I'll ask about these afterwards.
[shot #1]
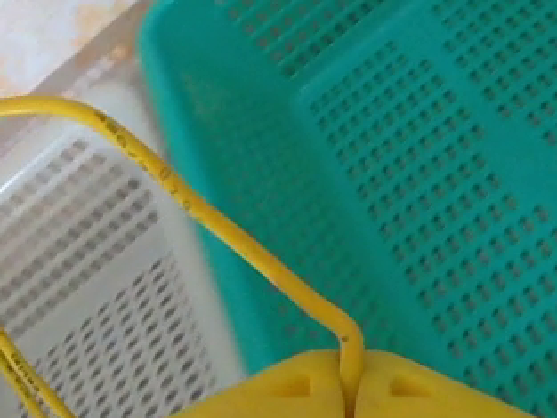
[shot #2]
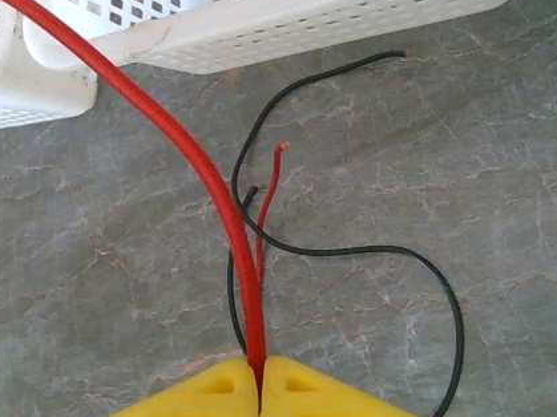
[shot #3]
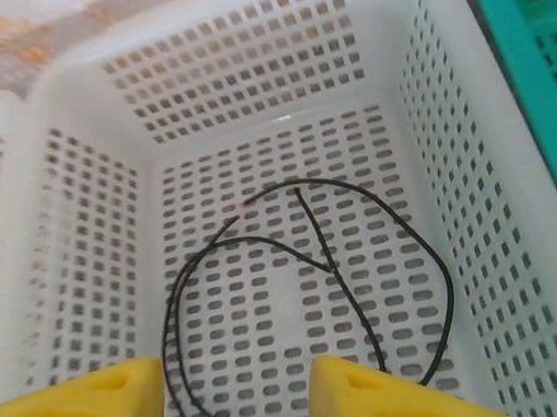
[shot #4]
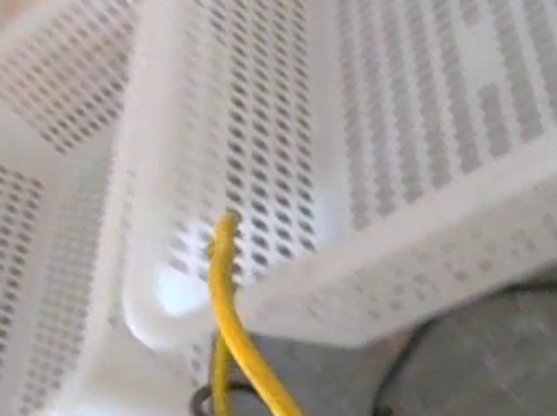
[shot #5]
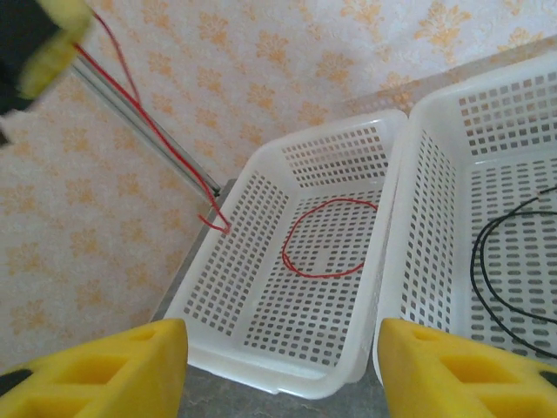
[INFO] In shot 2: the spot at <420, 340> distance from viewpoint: 0.248 meters
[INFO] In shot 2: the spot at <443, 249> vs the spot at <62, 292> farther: The spot at <62, 292>
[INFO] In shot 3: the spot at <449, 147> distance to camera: 0.257 meters
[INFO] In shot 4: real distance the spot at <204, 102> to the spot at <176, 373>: 0.135 meters
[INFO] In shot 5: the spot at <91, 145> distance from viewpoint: 0.644 meters
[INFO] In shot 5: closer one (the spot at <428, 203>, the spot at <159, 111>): The spot at <428, 203>
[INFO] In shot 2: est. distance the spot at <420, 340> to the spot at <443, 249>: 0.044 meters
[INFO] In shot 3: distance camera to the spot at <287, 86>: 0.345 meters
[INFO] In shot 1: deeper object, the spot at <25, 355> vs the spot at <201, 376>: The spot at <25, 355>
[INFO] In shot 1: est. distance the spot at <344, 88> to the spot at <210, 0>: 0.098 meters
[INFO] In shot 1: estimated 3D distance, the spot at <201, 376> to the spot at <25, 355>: 0.156 meters
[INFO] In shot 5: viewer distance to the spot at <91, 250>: 0.629 meters
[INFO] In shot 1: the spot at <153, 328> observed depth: 0.451 meters
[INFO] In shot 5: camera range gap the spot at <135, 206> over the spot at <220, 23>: 0.216 meters
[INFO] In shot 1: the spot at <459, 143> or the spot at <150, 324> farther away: The spot at <150, 324>
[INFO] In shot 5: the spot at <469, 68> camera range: 0.417 meters
